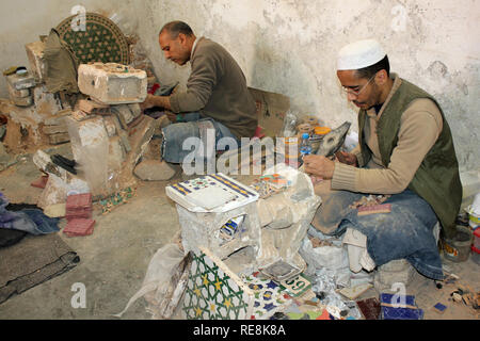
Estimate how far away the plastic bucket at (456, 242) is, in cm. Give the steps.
Edges: (457, 225), (457, 262)
Physical span: about 28.1 cm
Apparent span = 262 - 225 = 37 px
Focal length: about 400 px
Distance = focal length * physical span / apparent span = 400 * 28.1 / 37 = 303.8 cm
